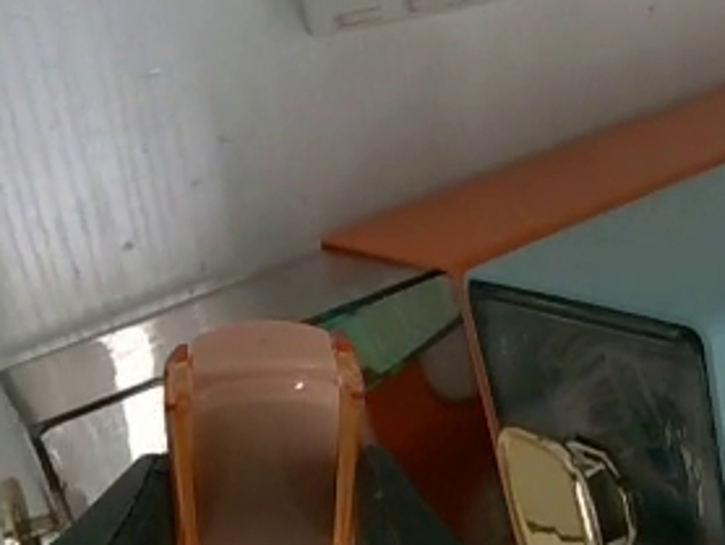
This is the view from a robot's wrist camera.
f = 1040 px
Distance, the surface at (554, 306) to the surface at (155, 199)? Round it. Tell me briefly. roughly 12cm
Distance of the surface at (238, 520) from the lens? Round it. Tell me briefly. Roughly 14cm from the viewpoint.
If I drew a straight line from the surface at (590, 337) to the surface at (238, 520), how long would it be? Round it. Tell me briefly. Estimated: 8cm.
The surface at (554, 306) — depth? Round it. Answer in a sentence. The surface at (554, 306) sits about 20cm away.
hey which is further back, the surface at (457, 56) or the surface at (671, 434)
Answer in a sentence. The surface at (457, 56) is further.
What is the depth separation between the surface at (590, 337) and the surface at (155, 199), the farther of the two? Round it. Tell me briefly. Looks like 8cm.
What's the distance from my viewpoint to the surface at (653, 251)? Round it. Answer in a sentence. I'd say 20cm.
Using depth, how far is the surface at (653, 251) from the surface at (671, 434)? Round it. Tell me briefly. Just about 4cm.
